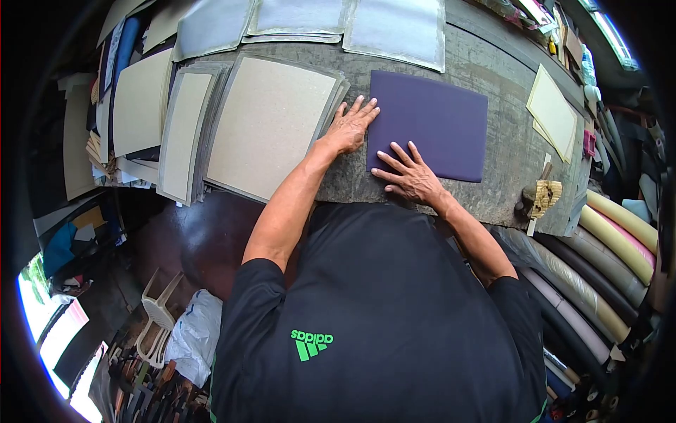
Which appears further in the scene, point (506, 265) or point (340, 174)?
point (340, 174)

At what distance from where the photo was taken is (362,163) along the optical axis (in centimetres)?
50.5

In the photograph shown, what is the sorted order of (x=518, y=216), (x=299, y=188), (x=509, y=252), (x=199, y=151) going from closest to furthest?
1. (x=299, y=188)
2. (x=199, y=151)
3. (x=518, y=216)
4. (x=509, y=252)

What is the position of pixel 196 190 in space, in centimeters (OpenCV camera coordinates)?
(-37.8, -8.0, 45.1)

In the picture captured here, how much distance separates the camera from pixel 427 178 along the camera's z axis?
465 millimetres

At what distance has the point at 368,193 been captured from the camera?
1.741 feet

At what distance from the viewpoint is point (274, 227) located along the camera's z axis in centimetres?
31.6

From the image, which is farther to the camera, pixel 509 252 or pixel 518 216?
pixel 509 252

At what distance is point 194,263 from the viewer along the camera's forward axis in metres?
1.477

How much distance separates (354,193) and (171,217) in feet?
5.278

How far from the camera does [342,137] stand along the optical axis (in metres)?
0.383

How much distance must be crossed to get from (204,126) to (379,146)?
0.419 meters

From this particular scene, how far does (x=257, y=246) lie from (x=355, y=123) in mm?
295

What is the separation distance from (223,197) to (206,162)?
106.5 centimetres

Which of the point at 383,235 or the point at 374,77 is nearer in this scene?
the point at 383,235

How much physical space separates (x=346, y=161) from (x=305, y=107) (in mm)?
162

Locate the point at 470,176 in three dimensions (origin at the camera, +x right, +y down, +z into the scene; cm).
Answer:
(34.0, -12.7, 51.1)

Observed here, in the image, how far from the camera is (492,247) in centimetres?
33.4

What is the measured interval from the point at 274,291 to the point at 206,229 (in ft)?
4.923

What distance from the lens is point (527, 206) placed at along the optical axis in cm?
52.1

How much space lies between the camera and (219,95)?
380 mm

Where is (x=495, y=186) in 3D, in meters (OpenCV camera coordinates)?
(0.443, -0.106, 0.522)

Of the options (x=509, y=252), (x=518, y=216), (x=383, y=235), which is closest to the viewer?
(x=383, y=235)
